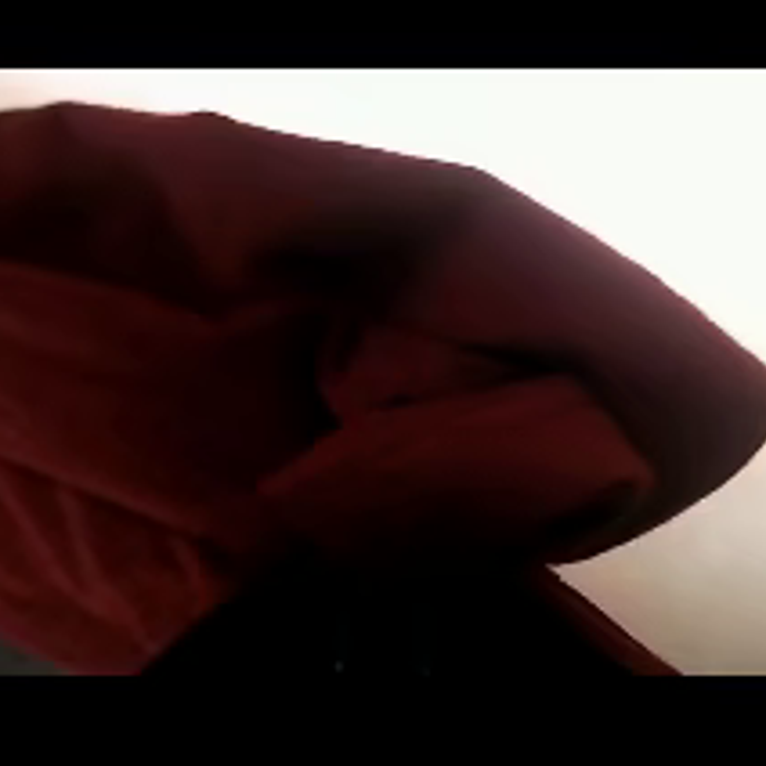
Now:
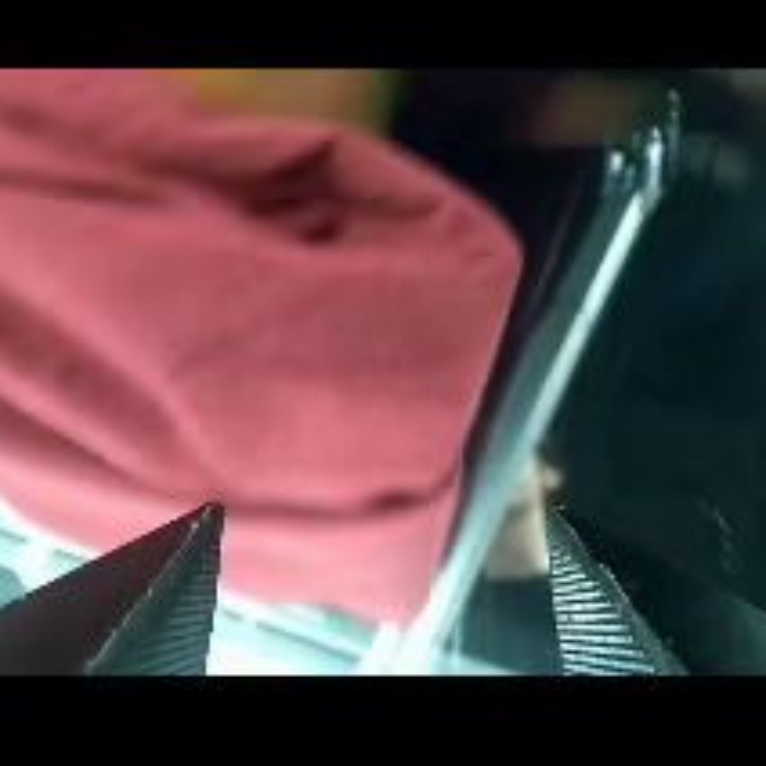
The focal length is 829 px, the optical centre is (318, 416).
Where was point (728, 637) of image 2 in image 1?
on the gripper
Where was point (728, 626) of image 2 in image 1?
on the gripper
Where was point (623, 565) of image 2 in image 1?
on the gripper
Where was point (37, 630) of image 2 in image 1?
on the gripper
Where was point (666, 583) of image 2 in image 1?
on the gripper
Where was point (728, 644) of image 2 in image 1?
on the gripper
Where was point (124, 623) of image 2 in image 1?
on the gripper
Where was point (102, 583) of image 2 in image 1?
on the gripper
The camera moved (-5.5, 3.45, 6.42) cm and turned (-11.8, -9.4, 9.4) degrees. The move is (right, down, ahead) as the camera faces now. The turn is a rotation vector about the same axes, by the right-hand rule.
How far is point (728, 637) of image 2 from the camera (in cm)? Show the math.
Match in image 1: it moves with the camera, so can't triangulate
Estimated depth ≈ 11.6 cm
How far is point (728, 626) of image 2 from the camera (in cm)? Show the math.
Match in image 1: it moves with the camera, so can't triangulate
Estimated depth ≈ 11.9 cm
